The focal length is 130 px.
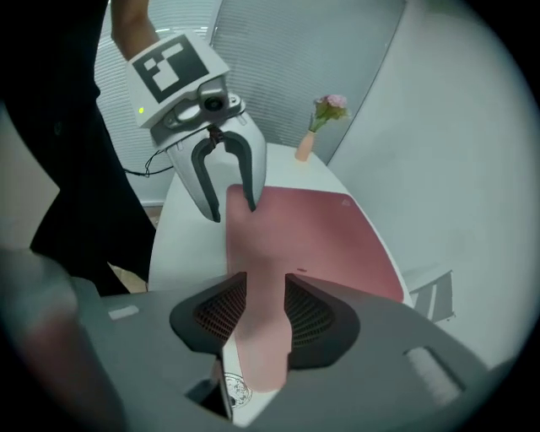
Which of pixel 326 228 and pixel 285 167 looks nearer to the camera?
pixel 326 228

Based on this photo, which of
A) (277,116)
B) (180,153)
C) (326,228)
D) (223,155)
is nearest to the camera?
(180,153)

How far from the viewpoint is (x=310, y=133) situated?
0.464m

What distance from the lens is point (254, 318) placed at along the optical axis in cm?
15.6

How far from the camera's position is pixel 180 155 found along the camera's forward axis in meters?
0.105

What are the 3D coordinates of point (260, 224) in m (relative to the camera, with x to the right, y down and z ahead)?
(-0.020, 0.025, 0.266)

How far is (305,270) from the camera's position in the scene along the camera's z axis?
0.737ft

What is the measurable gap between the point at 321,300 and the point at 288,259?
172mm

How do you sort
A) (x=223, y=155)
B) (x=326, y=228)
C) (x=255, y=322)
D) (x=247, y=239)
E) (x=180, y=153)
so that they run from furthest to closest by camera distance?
1. (x=223, y=155)
2. (x=326, y=228)
3. (x=247, y=239)
4. (x=255, y=322)
5. (x=180, y=153)

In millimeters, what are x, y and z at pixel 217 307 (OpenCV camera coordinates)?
(-35, 63, 70)

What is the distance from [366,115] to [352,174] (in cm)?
51.2

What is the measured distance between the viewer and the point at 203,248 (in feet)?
0.668

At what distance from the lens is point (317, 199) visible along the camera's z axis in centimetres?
37.5

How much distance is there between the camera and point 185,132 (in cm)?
9.9

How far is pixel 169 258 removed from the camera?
0.568 feet

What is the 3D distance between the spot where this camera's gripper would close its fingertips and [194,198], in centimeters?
10.1

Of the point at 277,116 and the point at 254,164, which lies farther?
the point at 277,116

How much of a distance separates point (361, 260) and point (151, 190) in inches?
56.87

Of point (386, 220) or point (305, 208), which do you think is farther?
point (386, 220)

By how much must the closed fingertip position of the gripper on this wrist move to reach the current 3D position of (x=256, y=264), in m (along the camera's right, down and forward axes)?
(-0.015, 0.036, 0.105)

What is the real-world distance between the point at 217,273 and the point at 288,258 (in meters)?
0.128

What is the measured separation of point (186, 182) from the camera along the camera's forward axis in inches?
4.52

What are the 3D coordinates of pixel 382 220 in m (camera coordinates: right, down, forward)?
(0.923, 0.062, 0.846)

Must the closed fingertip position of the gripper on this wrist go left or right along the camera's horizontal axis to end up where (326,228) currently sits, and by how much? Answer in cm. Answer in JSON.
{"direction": "right", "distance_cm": 15.2}

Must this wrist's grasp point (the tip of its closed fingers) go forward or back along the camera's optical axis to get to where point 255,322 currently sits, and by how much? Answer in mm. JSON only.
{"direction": "forward", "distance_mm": 46}

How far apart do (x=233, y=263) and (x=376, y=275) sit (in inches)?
13.70

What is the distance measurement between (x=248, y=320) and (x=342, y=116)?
67.5cm
